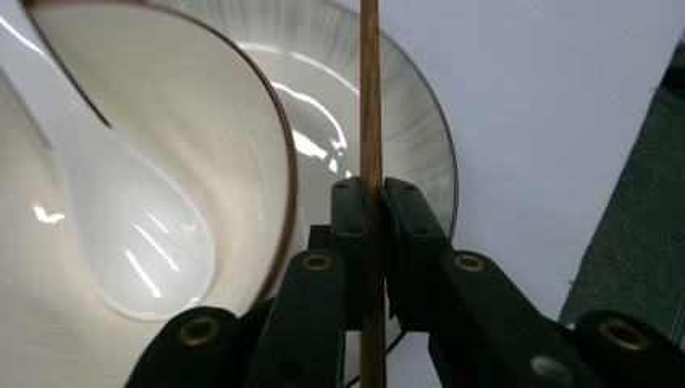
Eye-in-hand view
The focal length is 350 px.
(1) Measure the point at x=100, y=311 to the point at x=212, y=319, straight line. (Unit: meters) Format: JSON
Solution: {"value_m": 0.087}
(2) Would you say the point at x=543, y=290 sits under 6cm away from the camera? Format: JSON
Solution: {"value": false}
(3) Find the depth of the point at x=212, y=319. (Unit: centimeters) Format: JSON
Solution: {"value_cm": 6.1}
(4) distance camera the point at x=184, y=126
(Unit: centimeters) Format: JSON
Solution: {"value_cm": 13.8}
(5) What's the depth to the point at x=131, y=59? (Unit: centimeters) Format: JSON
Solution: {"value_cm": 11.6}
